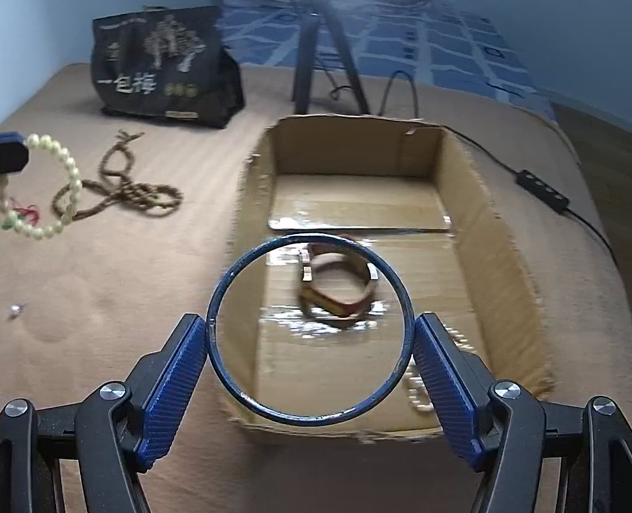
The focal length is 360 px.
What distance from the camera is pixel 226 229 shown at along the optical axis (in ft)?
0.979

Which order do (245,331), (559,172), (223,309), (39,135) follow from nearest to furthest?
1. (223,309)
2. (245,331)
3. (559,172)
4. (39,135)

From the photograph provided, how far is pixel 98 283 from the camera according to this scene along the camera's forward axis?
256 millimetres

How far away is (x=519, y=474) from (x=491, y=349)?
18.8 cm

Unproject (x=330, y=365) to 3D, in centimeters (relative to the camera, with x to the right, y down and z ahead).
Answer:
(0.9, 6.8, 21.8)

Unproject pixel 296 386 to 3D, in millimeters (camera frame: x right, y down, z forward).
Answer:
(-12, 79, 209)

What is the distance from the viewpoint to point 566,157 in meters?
0.408

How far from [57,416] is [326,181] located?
0.302 m

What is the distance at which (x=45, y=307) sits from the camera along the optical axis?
0.237m

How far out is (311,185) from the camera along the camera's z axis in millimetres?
330

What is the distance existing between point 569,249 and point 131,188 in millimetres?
436

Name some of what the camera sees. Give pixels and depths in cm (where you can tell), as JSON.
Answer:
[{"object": "brown bracelet", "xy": [337, 283]}, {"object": "thin dark-blue bangle", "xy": [224, 362]}, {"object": "open cardboard box", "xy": [503, 238], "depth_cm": 22.0}]

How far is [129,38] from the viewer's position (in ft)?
1.199

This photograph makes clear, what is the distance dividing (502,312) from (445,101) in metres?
0.381

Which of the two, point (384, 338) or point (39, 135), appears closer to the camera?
point (384, 338)

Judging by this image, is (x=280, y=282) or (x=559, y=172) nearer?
(x=280, y=282)

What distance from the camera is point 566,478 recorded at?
5.7 cm

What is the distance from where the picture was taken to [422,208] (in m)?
0.311
